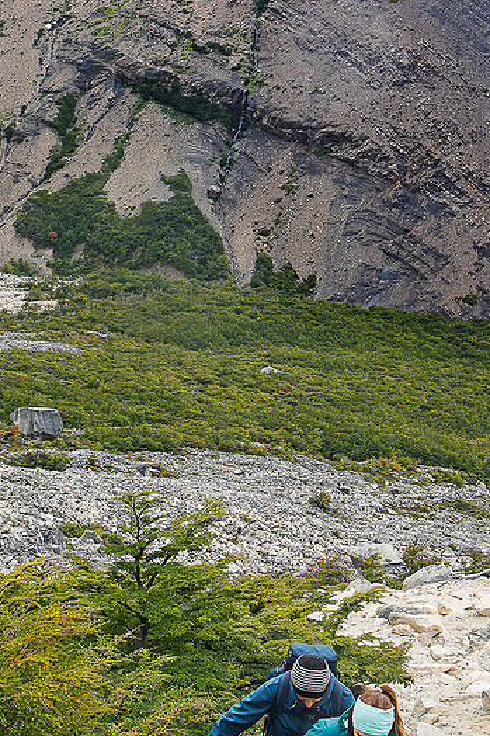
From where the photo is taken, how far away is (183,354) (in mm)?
32532

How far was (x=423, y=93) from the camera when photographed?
4578 cm

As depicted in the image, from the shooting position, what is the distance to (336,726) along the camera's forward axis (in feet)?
15.7

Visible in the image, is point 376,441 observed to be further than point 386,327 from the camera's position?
No

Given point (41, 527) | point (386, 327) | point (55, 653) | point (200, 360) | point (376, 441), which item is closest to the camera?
point (55, 653)

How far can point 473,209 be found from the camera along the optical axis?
1690 inches

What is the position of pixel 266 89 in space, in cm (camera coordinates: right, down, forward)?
(115, -1520, 4847)

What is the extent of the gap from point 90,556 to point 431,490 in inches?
477

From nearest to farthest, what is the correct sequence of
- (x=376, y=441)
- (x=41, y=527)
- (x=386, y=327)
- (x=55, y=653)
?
(x=55, y=653) → (x=41, y=527) → (x=376, y=441) → (x=386, y=327)

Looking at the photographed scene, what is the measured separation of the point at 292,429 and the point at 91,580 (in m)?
19.4

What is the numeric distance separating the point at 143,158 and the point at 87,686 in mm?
44770

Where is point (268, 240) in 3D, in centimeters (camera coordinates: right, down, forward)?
(118, -630, 4455)

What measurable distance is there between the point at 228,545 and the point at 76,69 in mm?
41193

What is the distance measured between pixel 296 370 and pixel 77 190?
756 inches

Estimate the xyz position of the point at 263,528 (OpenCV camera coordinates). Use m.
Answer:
(0.37, 3.16, 18.51)

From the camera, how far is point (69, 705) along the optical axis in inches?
181

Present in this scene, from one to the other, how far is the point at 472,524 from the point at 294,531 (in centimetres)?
493

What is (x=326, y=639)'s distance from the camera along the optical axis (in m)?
8.33

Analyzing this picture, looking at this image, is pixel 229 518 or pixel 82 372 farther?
pixel 82 372

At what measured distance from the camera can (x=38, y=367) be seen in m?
28.4

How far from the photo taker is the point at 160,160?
47.1m

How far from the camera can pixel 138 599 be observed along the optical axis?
729 centimetres
